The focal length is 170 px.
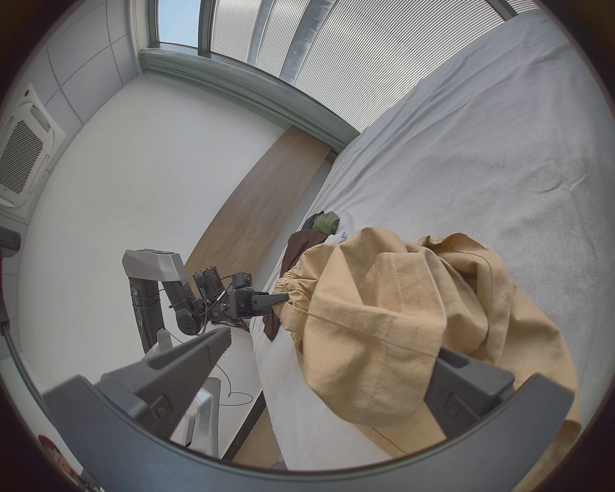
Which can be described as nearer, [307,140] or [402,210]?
[402,210]

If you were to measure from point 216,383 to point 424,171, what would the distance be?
2.420 ft

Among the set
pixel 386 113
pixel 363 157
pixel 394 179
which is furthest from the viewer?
pixel 386 113

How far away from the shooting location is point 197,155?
3.174ft

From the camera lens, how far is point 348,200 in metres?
0.550

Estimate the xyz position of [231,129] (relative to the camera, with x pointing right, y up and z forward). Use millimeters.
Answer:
(-603, 924, 1089)

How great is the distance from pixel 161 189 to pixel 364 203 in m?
1.226

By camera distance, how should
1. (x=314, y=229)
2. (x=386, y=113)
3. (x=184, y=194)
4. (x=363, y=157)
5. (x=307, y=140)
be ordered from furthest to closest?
(x=307, y=140) > (x=184, y=194) > (x=386, y=113) > (x=363, y=157) > (x=314, y=229)

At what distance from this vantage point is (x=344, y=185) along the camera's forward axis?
67.0 centimetres

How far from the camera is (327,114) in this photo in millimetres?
1012

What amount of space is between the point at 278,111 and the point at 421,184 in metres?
1.322

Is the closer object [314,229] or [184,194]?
[314,229]

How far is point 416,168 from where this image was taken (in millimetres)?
288

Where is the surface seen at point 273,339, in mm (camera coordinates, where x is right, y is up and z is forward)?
(-103, -289, 470)

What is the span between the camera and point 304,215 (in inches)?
44.51

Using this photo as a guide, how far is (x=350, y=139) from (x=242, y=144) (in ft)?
2.716

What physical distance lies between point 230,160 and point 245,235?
0.588 m

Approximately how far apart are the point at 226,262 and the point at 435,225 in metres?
0.973

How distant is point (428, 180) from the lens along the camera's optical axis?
0.797 ft

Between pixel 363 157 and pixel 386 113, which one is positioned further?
pixel 386 113

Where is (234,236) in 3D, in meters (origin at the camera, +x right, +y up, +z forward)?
(-0.435, 0.058, 0.946)

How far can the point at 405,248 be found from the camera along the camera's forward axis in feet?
0.489

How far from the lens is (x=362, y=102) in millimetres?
893
